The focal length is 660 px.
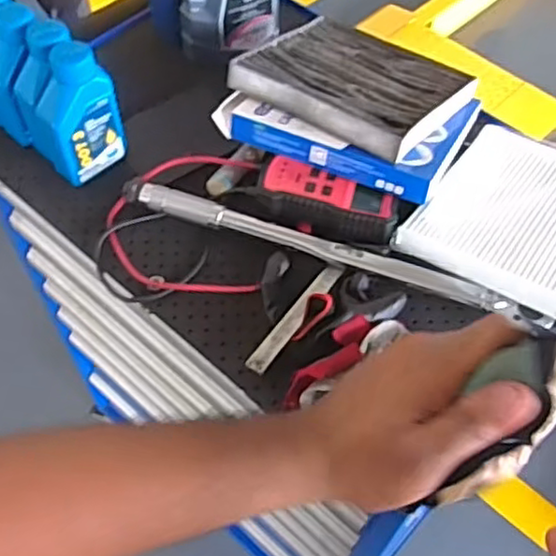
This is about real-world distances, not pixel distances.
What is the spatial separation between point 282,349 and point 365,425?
296mm

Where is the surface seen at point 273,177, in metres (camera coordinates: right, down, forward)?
(-0.004, -0.105, 0.708)

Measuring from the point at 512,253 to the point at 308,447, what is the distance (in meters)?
0.398

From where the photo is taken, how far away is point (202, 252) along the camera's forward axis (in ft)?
2.304

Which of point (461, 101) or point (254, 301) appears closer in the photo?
point (254, 301)

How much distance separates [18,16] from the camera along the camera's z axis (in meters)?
0.715

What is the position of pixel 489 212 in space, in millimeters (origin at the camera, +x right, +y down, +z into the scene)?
(216, -67, 683)

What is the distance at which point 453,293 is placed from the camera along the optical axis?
65.4cm

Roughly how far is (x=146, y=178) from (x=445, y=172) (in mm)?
330

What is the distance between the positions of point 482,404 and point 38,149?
64.8 centimetres

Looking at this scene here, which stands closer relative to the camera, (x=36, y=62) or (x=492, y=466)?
(x=492, y=466)

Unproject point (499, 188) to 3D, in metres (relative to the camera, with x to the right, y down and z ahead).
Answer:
(0.236, -0.095, 0.710)

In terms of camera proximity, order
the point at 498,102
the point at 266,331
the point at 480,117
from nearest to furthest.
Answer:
the point at 266,331
the point at 480,117
the point at 498,102

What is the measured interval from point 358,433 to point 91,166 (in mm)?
530

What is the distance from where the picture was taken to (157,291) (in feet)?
2.209

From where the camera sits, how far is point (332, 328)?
61.6cm

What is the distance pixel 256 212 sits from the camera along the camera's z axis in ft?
2.409

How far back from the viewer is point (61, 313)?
1.091 meters

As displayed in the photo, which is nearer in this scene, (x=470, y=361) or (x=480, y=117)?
(x=470, y=361)

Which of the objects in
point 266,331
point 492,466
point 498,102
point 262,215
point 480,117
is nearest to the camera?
point 492,466

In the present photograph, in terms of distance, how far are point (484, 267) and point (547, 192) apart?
0.124 meters

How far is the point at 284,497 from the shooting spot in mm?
330

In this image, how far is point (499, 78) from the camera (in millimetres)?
2180
